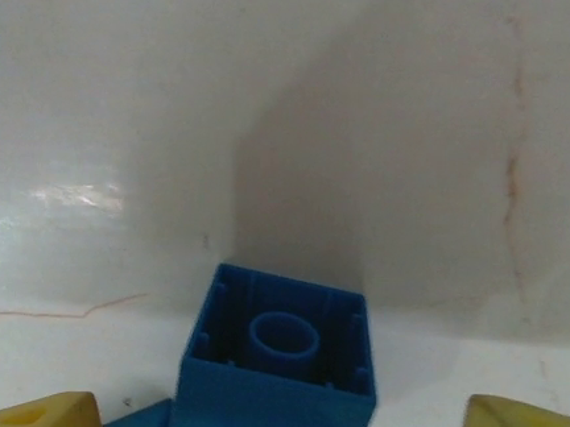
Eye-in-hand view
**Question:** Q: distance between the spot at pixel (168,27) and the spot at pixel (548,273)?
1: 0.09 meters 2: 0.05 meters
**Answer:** 1

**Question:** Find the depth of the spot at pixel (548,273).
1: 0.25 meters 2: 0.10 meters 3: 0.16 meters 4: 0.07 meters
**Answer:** 2

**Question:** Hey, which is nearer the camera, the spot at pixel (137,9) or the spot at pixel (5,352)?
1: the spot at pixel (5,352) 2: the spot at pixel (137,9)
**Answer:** 2

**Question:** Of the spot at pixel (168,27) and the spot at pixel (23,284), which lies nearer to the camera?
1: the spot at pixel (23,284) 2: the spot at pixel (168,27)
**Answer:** 2

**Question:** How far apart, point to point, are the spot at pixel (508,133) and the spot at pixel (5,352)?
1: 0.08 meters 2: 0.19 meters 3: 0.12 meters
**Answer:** 3

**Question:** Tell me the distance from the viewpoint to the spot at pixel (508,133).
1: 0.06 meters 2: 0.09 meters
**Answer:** 2

